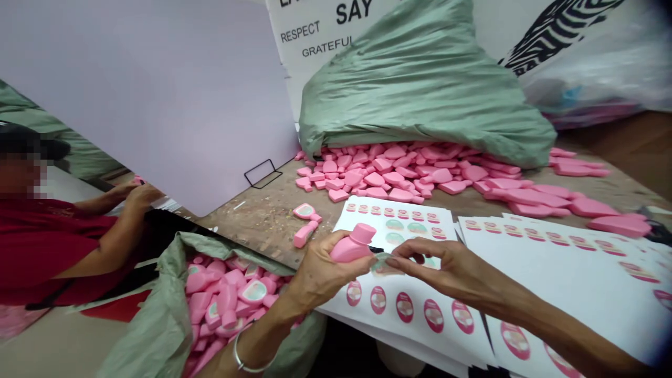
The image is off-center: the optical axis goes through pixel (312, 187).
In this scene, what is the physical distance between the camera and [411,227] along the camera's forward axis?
15.38 inches

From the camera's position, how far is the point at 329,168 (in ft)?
2.059

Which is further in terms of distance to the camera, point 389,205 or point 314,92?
point 314,92

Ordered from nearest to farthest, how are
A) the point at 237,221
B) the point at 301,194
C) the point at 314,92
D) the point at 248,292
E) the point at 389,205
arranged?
the point at 248,292, the point at 389,205, the point at 237,221, the point at 301,194, the point at 314,92

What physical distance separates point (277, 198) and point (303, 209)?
144 millimetres

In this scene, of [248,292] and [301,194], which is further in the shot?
[301,194]

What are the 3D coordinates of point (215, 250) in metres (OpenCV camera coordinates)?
(-0.279, 0.242, 0.472)

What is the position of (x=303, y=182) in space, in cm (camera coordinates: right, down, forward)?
(-3.1, -2.8, 60.1)

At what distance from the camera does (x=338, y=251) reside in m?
0.200

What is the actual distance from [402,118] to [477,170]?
31.9cm

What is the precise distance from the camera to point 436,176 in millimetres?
503

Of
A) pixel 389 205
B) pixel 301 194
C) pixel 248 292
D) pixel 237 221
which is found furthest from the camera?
pixel 301 194

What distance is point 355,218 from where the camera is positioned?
43.3 cm

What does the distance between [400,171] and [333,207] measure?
272 millimetres

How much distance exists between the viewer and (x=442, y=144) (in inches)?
22.69

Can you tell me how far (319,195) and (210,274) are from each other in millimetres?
412

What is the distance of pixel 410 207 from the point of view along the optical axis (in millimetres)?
443

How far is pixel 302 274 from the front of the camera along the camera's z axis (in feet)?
0.602

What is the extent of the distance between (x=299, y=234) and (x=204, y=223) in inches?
13.98

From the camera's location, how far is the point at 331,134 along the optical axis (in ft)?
1.847

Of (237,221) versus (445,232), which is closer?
(445,232)

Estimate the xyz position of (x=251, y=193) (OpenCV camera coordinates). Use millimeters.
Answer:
(-233, 28, 628)

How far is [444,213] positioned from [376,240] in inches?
8.18
